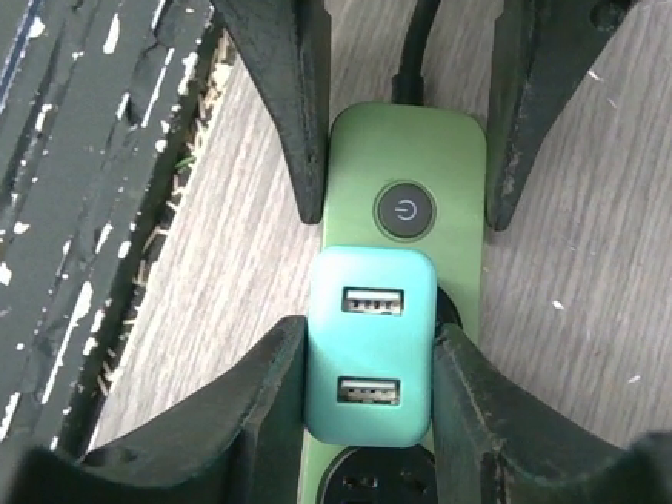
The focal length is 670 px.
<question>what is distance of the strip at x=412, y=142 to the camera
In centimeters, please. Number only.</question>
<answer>18.7</answer>
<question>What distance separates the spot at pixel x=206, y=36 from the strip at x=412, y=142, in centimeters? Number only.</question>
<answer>8.9</answer>
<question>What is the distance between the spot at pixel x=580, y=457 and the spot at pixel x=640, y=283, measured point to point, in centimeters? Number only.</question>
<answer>15.2</answer>
